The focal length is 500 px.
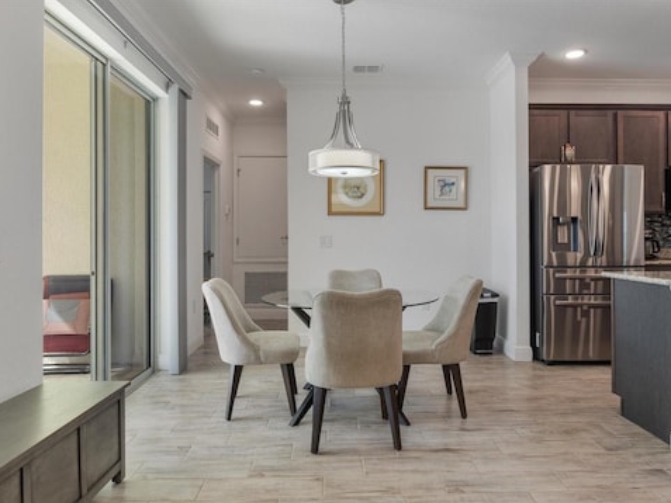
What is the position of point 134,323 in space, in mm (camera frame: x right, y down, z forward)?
(-1502, 542, 3830)

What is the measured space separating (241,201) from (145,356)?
314cm

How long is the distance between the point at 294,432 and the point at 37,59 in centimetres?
222

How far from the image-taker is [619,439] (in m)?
2.65

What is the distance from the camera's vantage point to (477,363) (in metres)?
4.38

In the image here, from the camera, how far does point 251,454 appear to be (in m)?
2.54

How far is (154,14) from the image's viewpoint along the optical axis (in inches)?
138

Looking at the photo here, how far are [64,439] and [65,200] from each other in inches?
64.1

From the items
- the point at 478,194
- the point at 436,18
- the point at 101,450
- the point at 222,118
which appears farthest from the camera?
the point at 222,118

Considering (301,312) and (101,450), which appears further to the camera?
(301,312)

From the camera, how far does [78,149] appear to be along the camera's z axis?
305 cm

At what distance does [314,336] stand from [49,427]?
3.81ft

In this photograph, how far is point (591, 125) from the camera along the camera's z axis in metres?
4.77

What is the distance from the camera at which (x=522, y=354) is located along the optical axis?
4.42 m

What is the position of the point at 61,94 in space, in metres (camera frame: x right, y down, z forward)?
(-1.54, -0.88, 2.89)

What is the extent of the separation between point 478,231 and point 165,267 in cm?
304

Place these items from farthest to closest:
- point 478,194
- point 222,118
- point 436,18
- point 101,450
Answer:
point 222,118, point 478,194, point 436,18, point 101,450

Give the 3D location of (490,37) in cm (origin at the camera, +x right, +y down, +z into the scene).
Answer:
(124, -171, 395)

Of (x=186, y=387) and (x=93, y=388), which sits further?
(x=186, y=387)

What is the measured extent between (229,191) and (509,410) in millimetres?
4730

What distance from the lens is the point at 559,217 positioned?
14.0 feet

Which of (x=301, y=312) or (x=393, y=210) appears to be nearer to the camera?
(x=301, y=312)

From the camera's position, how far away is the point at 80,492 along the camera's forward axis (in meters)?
1.86
